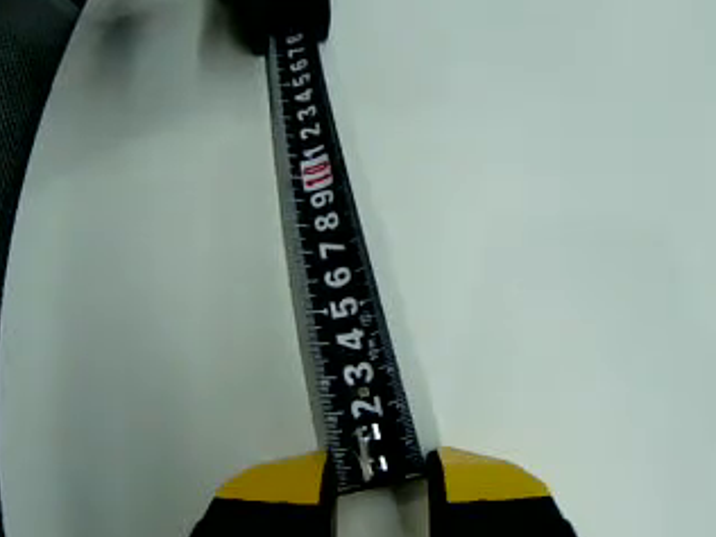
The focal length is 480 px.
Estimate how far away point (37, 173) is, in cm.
19.2
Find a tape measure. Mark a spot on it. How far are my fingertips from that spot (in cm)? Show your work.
Where the fingertips would meet: at (397, 446), depth ≈ 12.5 cm
Tape measure: at (350, 363), depth ≈ 12.6 cm
Forward = object depth − fingertip depth = 12.6 − 12.5 = 0.1 cm
Right of the fingertips ≈ -1.3 cm
Down from the fingertips ≈ -2.5 cm
Straight-line distance = √(forward² + right² + down²) = √(0.1² + (-1.3)² + (-2.5)²) = 2.8 cm
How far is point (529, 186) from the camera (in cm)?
17.0
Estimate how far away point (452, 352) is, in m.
0.14
